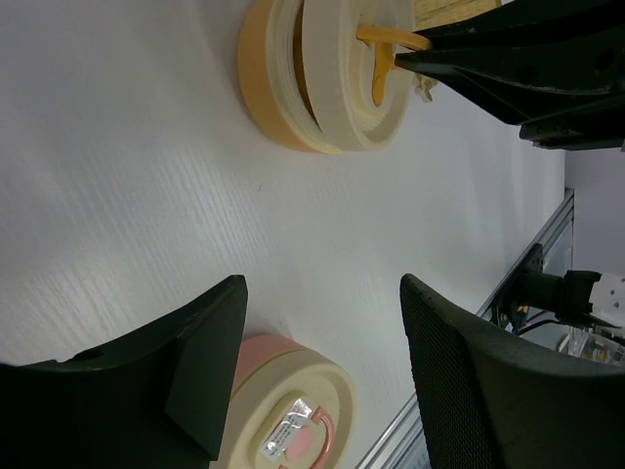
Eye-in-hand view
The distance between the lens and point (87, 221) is 8 in.
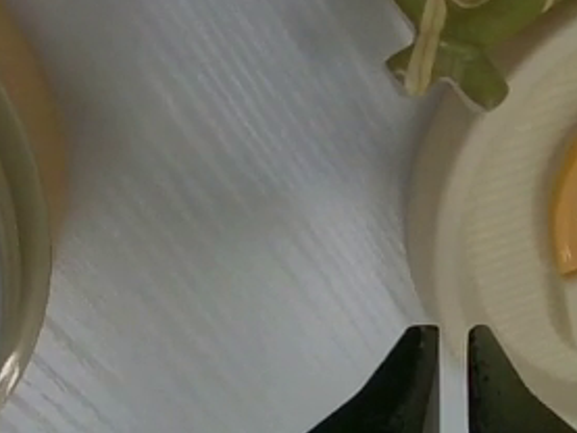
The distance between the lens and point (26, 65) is 6 in.
